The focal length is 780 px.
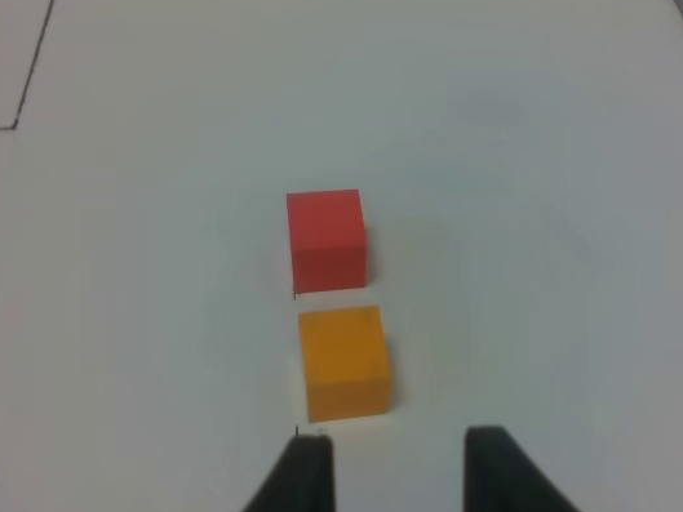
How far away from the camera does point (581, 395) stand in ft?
1.298

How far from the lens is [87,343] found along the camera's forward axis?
1.337 ft

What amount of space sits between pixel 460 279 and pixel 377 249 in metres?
0.051

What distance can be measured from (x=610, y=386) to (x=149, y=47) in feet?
1.270

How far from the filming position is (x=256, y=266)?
44.3 cm

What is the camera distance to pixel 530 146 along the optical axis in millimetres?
516

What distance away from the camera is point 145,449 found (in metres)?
0.370

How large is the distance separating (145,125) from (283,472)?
17.52 inches

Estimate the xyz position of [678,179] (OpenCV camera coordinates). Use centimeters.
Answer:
(21.5, -4.9, 50.0)

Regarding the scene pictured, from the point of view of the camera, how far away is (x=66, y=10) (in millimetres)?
594

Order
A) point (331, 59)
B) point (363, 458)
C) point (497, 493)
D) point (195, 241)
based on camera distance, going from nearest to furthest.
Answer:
point (497, 493) → point (363, 458) → point (195, 241) → point (331, 59)

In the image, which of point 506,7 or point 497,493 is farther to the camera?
point 506,7

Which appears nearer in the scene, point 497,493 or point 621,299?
point 497,493

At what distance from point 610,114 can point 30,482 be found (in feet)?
1.379

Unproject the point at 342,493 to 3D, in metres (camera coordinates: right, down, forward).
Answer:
(0.001, 0.109, 0.359)

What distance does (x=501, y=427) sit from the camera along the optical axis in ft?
1.254

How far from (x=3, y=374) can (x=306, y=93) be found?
266 mm

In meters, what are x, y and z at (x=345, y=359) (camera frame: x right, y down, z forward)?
(0.002, 0.048, 0.361)

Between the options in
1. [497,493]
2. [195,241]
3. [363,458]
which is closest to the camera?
[497,493]

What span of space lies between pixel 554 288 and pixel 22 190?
31.5cm

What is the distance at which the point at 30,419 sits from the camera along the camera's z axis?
1.245ft

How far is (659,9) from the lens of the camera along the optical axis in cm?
62.4

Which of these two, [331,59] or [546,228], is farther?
[331,59]
